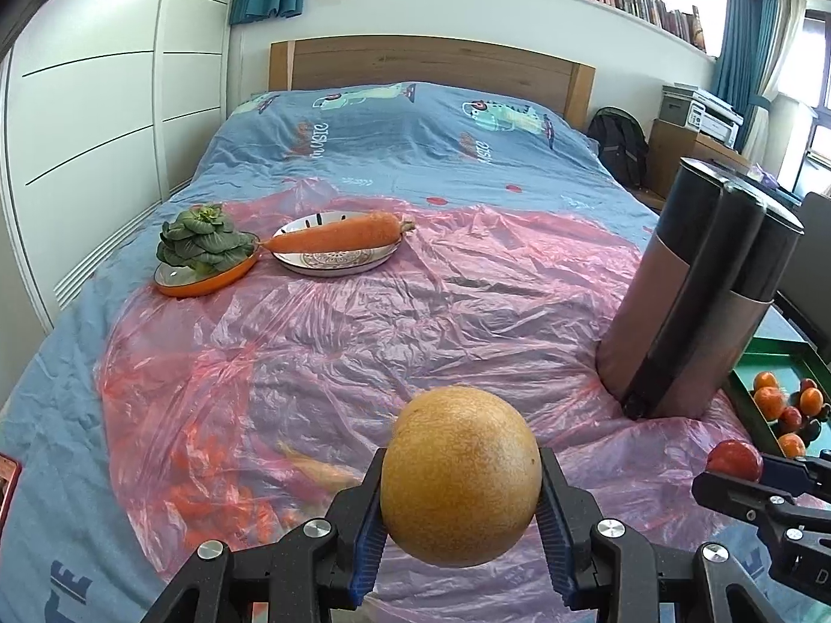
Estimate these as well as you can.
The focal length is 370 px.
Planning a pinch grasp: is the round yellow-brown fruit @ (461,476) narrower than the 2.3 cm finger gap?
no

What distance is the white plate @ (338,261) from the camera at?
45.1 cm

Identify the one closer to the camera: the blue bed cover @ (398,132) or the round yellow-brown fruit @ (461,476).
the round yellow-brown fruit

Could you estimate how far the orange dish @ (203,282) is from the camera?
37.9 cm

